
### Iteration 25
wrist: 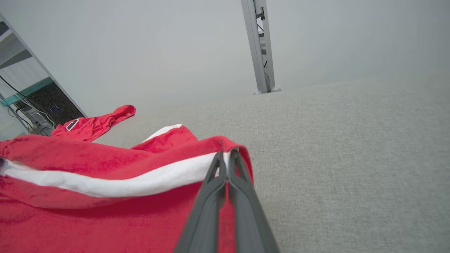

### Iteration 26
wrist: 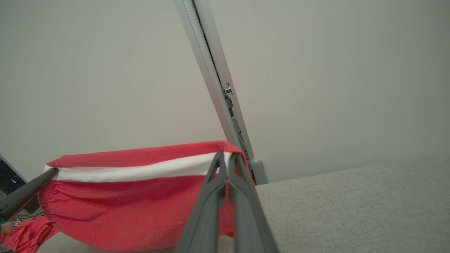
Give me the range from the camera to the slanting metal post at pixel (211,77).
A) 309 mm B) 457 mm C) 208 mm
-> B) 457 mm
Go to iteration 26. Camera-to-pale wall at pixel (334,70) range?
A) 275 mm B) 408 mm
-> B) 408 mm
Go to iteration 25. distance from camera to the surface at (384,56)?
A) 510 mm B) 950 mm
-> A) 510 mm
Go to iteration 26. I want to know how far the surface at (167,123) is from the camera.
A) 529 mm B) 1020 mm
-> A) 529 mm
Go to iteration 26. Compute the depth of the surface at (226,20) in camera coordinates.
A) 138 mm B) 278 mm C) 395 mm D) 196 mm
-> C) 395 mm
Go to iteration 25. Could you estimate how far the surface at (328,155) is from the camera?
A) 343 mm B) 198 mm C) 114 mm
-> B) 198 mm
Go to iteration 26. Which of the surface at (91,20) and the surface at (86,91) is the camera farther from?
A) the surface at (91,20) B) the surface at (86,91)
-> B) the surface at (86,91)
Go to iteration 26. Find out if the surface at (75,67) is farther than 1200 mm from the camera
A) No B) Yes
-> A) No
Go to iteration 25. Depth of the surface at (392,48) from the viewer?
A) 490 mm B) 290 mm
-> A) 490 mm
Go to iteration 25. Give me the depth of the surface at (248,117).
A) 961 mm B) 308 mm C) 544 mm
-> B) 308 mm
